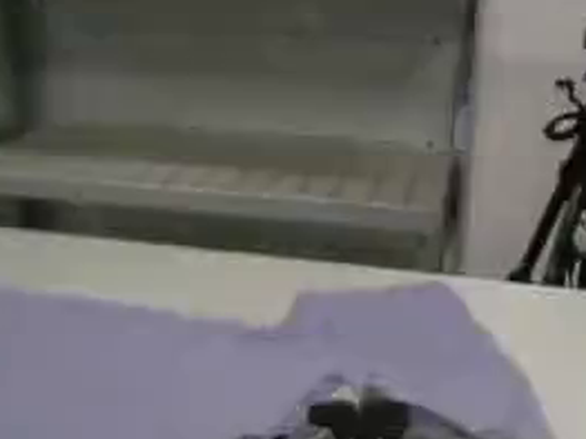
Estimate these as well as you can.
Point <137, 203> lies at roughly 1.3 meters from the camera.
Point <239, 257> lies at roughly 0.8 meters from the camera.
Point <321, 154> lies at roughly 1.4 meters from the camera.
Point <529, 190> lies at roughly 1.4 meters from the camera.
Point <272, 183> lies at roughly 1.3 meters from the camera.
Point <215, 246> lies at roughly 1.6 meters from the camera.
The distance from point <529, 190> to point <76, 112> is 1.0 meters.
